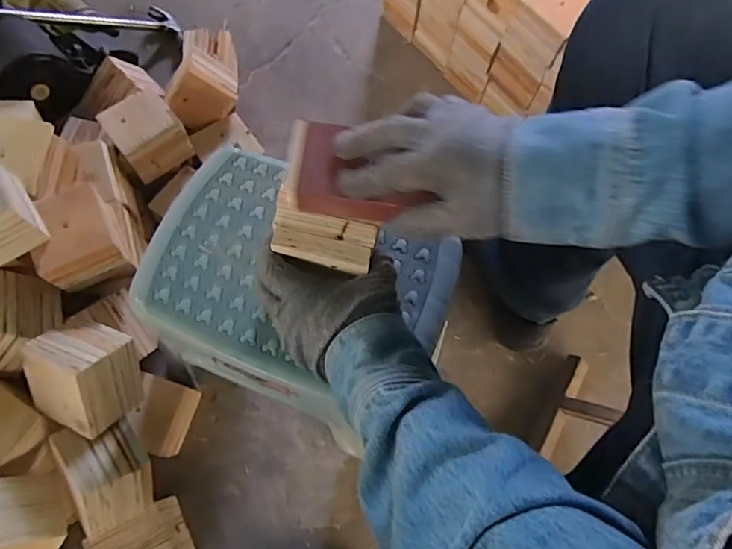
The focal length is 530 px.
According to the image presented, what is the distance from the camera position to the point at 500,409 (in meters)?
0.787

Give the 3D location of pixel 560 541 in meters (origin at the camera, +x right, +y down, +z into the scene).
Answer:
(0.094, 0.130, 0.260)

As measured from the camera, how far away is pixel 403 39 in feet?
3.416

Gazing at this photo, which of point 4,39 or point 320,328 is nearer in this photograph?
point 320,328

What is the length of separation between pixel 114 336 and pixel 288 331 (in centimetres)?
28.1

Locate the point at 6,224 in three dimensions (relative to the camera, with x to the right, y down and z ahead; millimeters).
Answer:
(-374, -52, 533)

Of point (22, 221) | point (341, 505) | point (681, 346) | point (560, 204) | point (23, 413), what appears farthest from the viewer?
point (341, 505)

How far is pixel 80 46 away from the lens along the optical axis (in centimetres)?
86.1

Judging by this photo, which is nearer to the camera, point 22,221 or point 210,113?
point 22,221

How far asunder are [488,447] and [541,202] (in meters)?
0.168

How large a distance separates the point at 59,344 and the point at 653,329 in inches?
24.02

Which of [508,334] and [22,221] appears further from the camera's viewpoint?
[508,334]

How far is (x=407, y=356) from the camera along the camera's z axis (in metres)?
0.397

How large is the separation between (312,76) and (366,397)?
2.760 ft

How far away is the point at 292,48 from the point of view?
104.6cm

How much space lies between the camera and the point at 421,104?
41.9cm

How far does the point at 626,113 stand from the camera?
1.210 ft

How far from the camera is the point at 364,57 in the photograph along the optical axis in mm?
1065

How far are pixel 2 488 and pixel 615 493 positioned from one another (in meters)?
0.618

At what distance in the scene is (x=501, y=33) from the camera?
84.7cm

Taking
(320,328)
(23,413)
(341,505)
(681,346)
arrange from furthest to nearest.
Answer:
(341,505)
(23,413)
(320,328)
(681,346)

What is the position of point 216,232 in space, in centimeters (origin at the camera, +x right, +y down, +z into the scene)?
(-15.7, -4.4, 54.3)

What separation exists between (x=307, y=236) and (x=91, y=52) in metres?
0.676
